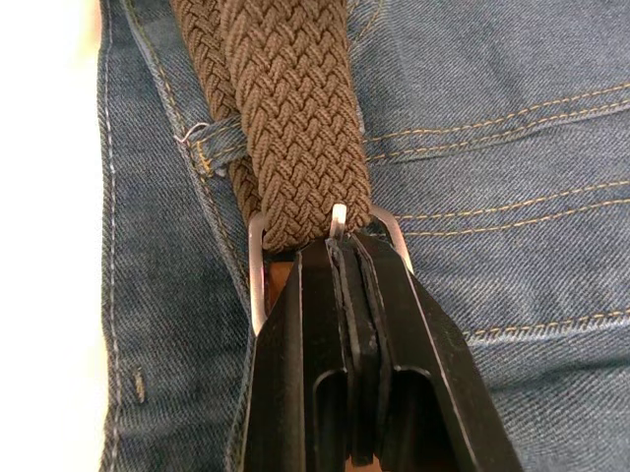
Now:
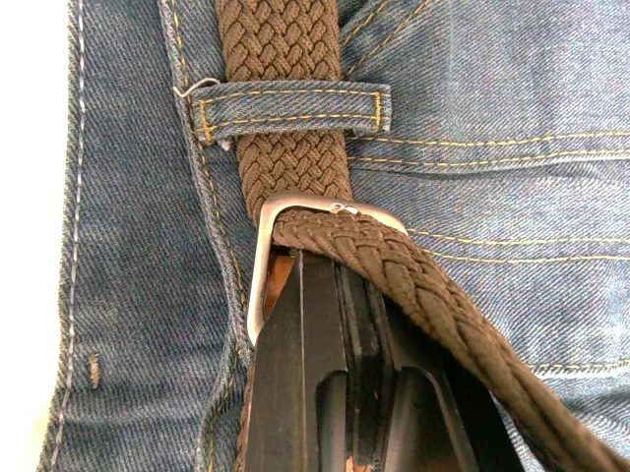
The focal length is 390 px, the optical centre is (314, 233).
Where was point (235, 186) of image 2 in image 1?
[235, 206]
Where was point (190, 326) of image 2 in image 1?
[216, 331]
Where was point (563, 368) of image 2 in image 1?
[605, 317]
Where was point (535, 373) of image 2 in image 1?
[575, 328]
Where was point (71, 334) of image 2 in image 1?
[115, 351]
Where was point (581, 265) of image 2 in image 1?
[591, 214]
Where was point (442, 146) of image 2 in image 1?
[416, 133]
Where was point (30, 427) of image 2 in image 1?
[87, 446]
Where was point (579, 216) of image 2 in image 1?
[572, 168]
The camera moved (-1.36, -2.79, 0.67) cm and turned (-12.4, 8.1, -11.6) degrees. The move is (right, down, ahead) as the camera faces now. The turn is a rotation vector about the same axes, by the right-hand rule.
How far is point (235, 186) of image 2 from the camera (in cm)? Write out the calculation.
Same point in image 1: (235, 206)
Lens distortion: small
Without the rotation = (235, 206) rotated by (12.4, -8.1, 11.6) degrees = (187, 93)
Shift in y = 93 - 186 = -93 px
Pixels from centre = 93 - 233 = -140 px
Depth = (focal length * move down - pixels from centre * move ahead) / shift = (390 * (-2.79) - (-140) * 0.67) / (-93) = (-1088.1 - (-93.8)) / (-93) = -994.3 / (-93) = 10.7 cm
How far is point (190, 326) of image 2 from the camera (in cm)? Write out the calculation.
Same point in image 1: (216, 331)
Lens distortion: small
Without the rotation = (216, 331) rotated by (12.4, -8.1, 11.6) degrees = (148, 220)
Shift in y = 220 - 326 = -106 px
Pixels from centre = 220 - 233 = -13 px
Depth = (focal length * move down - pixels from centre * move ahead) / shift = (390 * (-2.79) - (-13) * 0.67) / (-106) = (-1088.1 - (-8.71)) / (-106) = -1079.39 / (-106) = 10.2 cm
